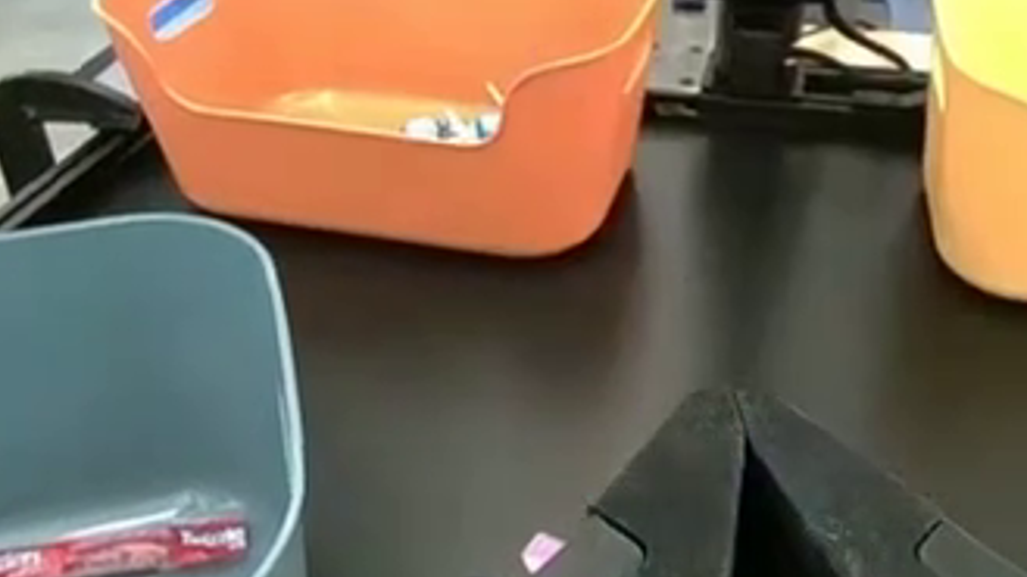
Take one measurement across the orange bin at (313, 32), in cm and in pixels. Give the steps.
Real span ≈ 26.5 cm
Edge pixels: (114, 42), (641, 108)
Apparent span = sqrt((641 - 114)^2 + (108 - 42)^2) = 531 px
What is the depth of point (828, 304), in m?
0.510
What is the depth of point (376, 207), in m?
0.521
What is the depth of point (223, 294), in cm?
34.6
